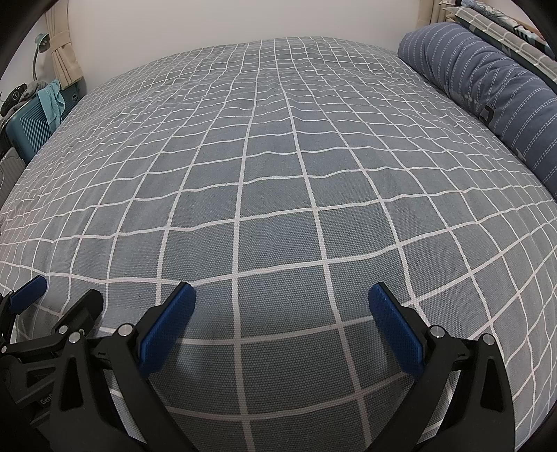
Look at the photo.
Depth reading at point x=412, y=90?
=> roughly 41.1 cm
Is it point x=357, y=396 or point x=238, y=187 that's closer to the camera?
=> point x=357, y=396
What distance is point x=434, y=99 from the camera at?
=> roughly 39.8 cm
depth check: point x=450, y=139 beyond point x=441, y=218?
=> yes
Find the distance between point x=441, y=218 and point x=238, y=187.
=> roughly 16.2 cm
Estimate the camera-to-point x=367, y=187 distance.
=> roughly 15.8 cm
